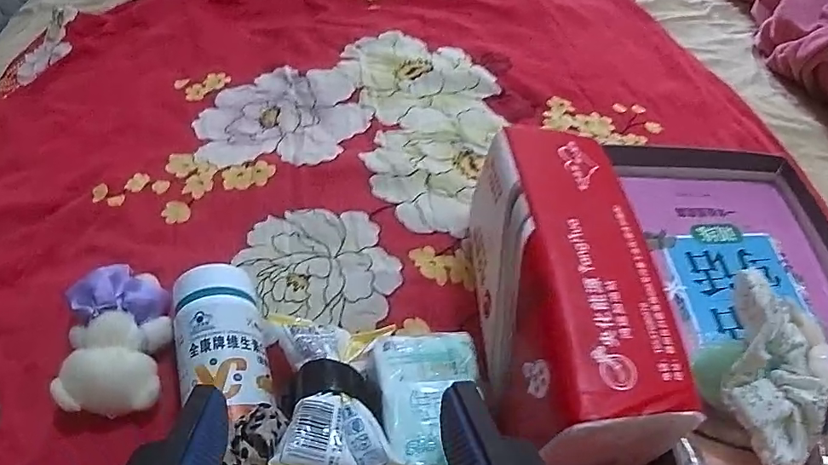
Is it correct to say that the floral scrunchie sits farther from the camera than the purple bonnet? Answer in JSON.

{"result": "no"}

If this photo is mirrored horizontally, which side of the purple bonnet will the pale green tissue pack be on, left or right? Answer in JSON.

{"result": "left"}

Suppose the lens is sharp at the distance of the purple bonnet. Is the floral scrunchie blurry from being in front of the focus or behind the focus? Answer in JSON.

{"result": "in front of the focus"}

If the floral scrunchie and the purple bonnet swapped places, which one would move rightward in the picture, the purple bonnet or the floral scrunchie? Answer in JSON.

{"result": "the purple bonnet"}

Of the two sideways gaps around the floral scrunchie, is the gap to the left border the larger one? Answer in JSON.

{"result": "yes"}

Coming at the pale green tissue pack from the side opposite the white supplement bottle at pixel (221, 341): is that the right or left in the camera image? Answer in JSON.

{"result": "right"}

